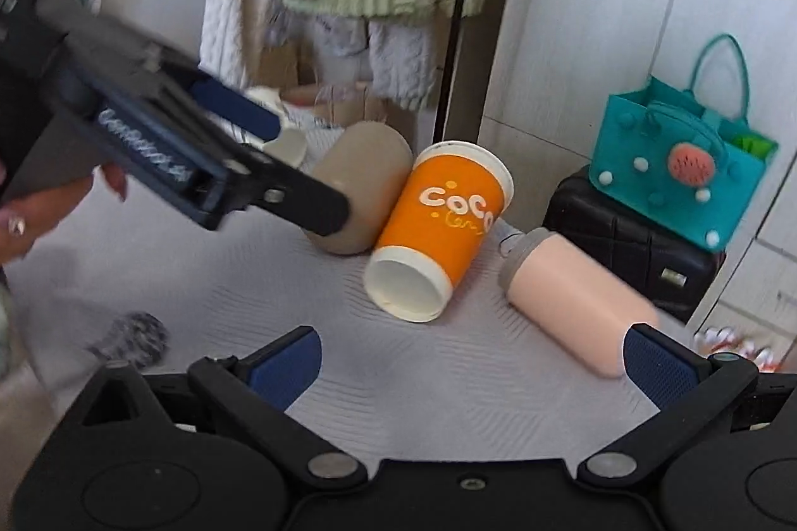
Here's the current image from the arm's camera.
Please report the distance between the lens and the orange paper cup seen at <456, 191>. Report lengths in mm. Around 345 millimeters.
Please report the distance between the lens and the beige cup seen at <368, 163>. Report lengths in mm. Around 356 millimeters.
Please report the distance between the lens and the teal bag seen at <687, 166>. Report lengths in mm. Around 699 millimeters.
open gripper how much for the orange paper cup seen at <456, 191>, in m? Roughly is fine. Around 0.07 meters.
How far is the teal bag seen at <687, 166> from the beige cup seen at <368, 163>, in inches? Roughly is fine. Around 22 inches.
